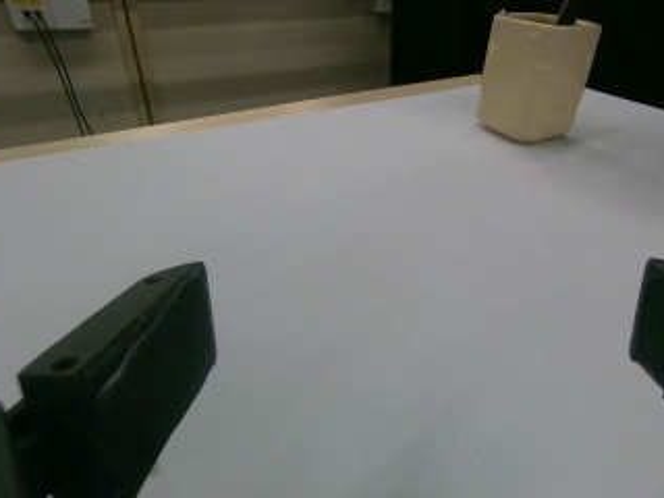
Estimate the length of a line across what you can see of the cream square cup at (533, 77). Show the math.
True size ≈ 9.8 cm
Endpoints: (483, 68), (583, 87)
Apparent size = √((583 − 483)² + (87 − 68)²) = 102 px
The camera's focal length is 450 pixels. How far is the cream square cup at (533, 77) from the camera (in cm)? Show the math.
Distance from the camera = focal length × true size / apparent size = 450 × 9.8 / 102 = 43.2 cm
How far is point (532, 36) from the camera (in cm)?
39.7
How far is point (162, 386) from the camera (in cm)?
7.1
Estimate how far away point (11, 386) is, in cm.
18.4
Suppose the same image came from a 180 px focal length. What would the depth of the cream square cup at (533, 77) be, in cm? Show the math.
Distance from the camera = focal length × true size / apparent size = 180 × 9.8 / 102 = 17.3 cm
